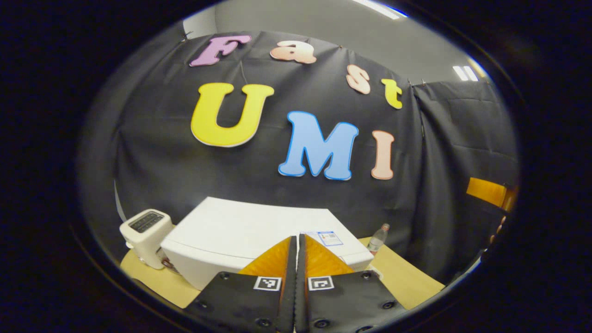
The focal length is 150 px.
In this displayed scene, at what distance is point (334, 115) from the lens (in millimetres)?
641

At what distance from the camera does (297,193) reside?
24.93 inches

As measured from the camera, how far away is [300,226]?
0.356 metres

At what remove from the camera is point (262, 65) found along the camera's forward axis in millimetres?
517

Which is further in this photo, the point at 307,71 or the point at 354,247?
the point at 307,71

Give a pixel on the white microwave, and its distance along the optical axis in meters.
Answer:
(249, 231), 0.290 meters

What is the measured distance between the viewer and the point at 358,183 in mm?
701

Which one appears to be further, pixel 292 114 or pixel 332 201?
pixel 332 201

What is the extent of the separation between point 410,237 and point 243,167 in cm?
117.2

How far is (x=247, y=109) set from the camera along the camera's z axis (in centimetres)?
52.9

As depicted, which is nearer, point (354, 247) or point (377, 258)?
point (354, 247)

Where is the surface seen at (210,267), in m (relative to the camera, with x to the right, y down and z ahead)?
(-0.146, 0.190, 0.167)

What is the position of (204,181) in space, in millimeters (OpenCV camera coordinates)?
(-366, 52, 508)

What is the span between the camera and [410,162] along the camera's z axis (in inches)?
29.93

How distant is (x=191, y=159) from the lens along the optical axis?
481 millimetres

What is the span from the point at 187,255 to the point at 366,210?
0.814 m

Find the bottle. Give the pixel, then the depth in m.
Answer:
[378, 238], 0.451 m

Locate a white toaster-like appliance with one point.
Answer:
[145,230]

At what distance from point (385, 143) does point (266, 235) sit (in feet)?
2.596

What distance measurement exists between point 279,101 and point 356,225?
811 millimetres
